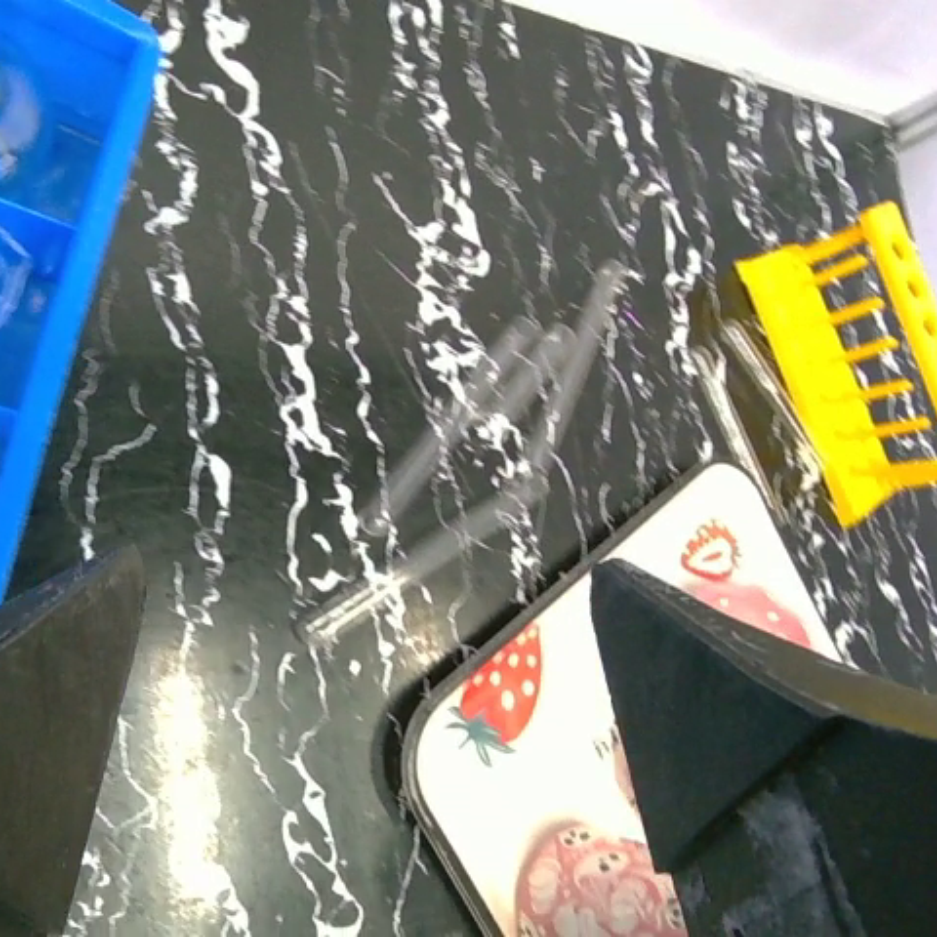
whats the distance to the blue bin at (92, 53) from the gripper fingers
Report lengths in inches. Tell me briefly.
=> The gap from the gripper tips to the blue bin at (92, 53) is around 11.6 inches.
